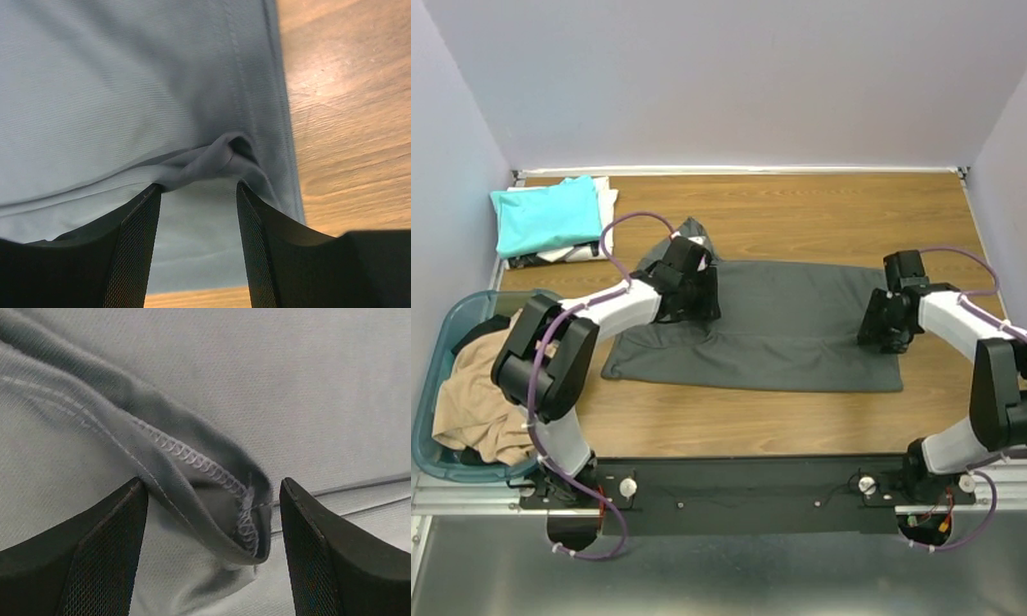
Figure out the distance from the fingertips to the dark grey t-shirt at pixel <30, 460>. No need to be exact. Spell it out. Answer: seven centimetres
